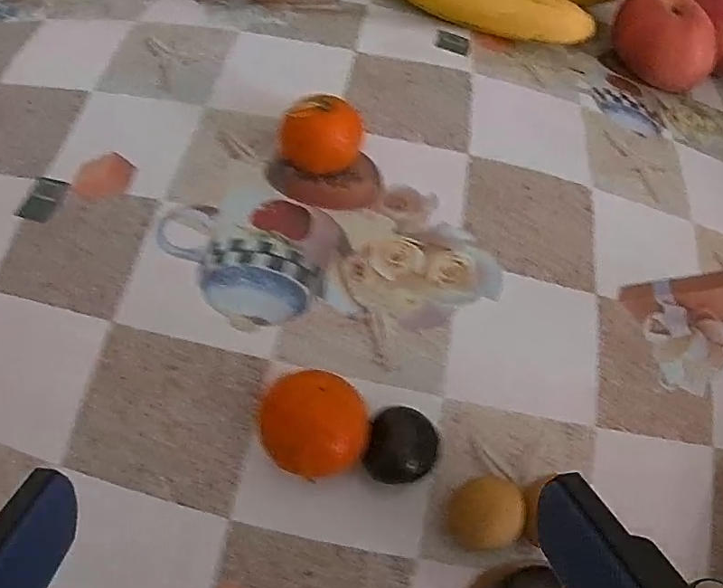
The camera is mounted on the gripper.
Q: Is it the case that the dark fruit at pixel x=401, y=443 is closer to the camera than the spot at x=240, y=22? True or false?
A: True
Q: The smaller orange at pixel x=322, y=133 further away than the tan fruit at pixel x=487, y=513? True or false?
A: True
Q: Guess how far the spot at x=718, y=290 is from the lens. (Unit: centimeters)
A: 25.1cm
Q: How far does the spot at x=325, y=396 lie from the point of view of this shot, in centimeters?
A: 17.5cm
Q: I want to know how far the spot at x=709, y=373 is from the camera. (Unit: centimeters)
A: 22.8cm
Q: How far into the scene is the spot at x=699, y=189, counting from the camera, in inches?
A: 11.1in
